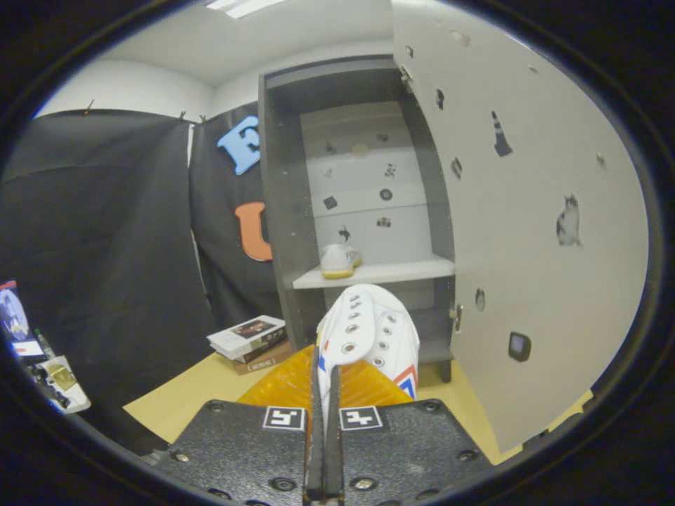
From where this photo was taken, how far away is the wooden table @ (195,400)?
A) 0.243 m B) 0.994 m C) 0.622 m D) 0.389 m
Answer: D
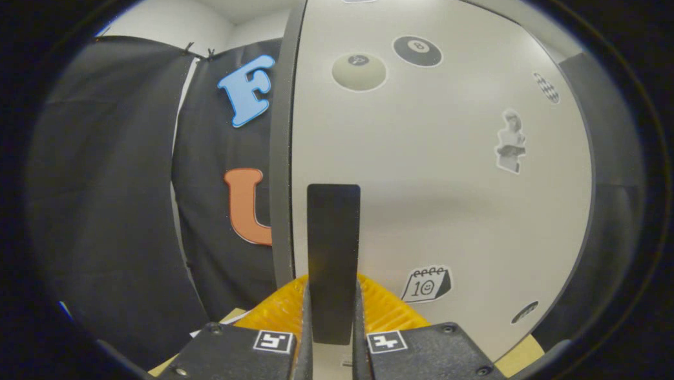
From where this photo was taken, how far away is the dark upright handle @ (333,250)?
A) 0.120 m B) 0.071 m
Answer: A
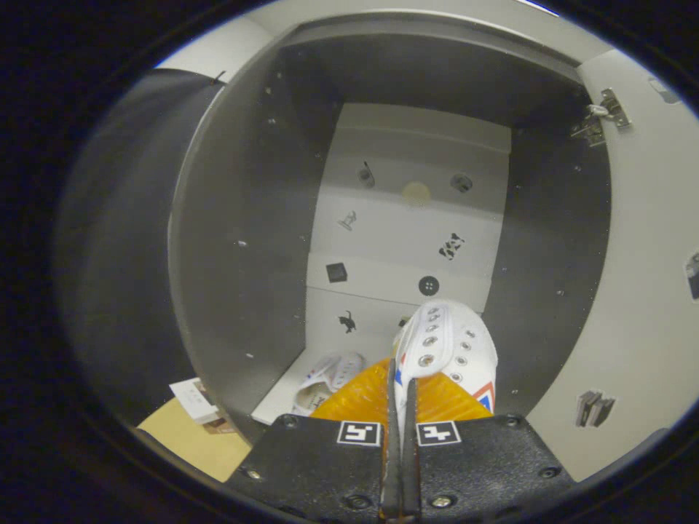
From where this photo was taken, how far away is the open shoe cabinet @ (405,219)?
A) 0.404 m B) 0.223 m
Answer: A
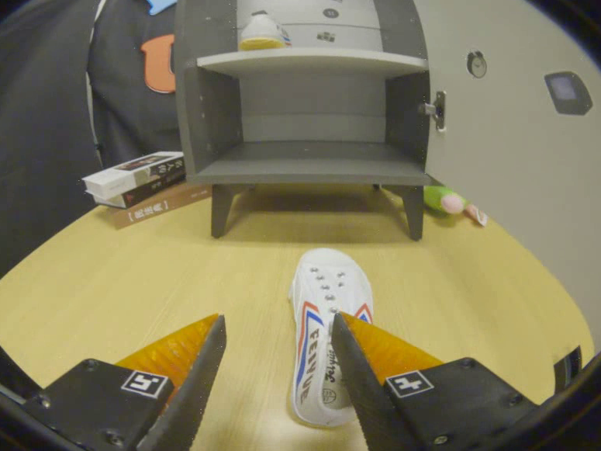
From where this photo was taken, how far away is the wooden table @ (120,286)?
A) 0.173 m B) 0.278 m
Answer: B
